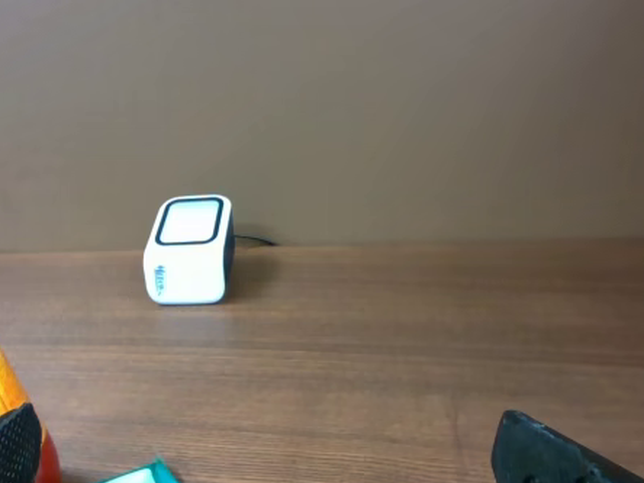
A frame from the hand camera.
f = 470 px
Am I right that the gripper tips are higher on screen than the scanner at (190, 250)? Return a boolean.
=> false
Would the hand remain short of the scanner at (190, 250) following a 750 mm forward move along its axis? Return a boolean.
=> false
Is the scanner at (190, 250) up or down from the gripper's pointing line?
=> down
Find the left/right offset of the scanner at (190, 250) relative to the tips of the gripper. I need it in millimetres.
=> left 85 mm
